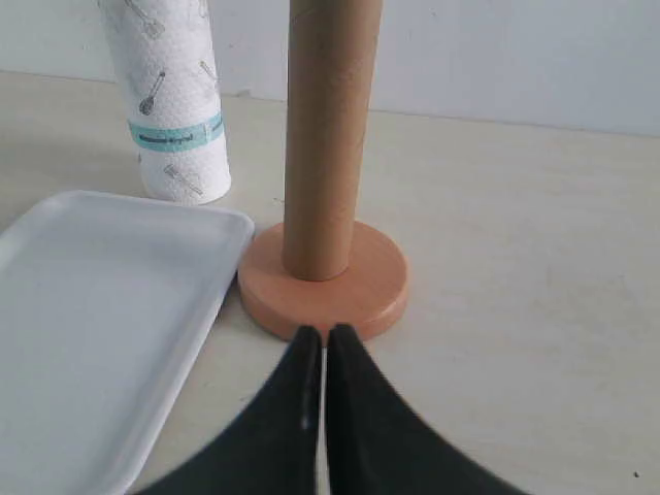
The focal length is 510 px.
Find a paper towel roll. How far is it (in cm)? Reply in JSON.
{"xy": [170, 98], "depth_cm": 40.7}
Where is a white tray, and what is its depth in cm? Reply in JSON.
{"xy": [93, 309], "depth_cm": 35.9}
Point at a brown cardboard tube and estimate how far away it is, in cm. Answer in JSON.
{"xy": [325, 133], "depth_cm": 30.0}
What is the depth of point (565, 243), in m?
0.446
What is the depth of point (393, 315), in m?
0.350
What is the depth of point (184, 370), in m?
0.314
